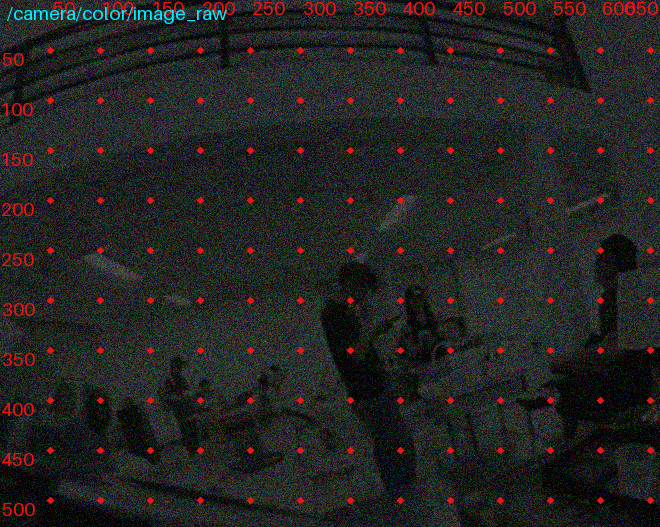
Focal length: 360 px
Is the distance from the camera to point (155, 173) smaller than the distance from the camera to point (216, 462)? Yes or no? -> Yes
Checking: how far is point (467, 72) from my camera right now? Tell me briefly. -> That's 2.57 m.
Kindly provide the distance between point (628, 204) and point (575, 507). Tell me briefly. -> Somewhere around 3.14 m.
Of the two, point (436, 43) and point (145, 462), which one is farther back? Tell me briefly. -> Point (145, 462) is deeper.
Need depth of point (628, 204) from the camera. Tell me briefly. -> It's roughly 2.47 m from the lens.
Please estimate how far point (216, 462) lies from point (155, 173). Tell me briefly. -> Roughly 3.46 m in a straight line.
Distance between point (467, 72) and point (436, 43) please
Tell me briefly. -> I get 0.47 m.
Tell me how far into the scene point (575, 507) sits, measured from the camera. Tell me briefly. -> 0.40 m from the camera.
